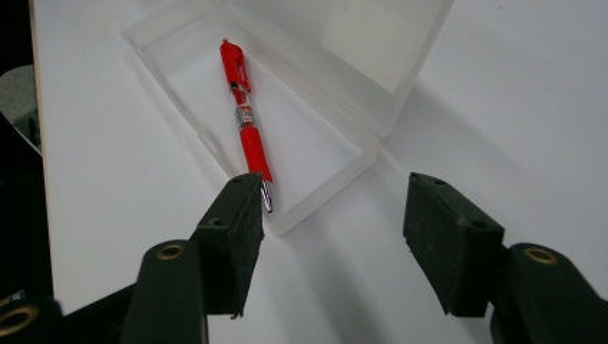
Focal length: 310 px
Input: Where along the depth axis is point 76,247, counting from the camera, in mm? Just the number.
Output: 173
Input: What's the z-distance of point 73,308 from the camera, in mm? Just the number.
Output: 156
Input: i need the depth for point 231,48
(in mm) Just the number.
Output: 223
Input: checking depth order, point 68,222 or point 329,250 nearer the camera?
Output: point 329,250
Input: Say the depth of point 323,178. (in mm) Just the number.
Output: 172
